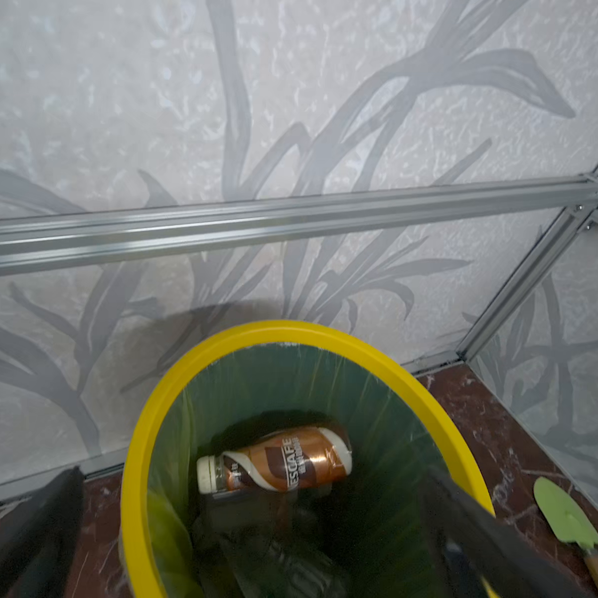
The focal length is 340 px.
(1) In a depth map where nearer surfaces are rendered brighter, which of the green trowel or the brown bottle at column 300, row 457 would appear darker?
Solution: The green trowel
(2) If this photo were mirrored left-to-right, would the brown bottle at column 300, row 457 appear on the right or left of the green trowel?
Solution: Right
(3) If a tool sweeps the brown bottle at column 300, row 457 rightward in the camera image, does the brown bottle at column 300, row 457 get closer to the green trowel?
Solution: Yes
